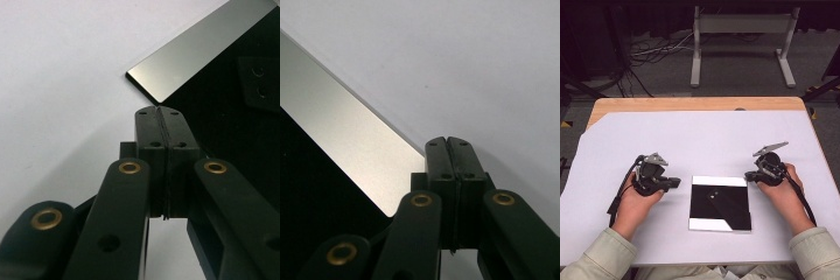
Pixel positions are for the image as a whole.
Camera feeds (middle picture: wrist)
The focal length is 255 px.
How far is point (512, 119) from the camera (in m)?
0.119
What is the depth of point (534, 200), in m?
0.106
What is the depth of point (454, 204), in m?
0.077
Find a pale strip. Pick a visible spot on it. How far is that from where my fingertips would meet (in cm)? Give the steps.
Where the fingertips would meet: pixel (444, 154), depth ≈ 11.2 cm
Pale strip: pixel (322, 123), depth ≈ 12.9 cm
Ahead = object depth − fingertip depth = 12.9 − 11.2 = 1.7 cm
Right of the fingertips ≈ -6.1 cm
Down from the fingertips ≈ -1.5 cm
Total distance = √(ahead² + right² + down²) = √(1.7² + (-6.1)² + (-1.5)²) = 6.5 cm
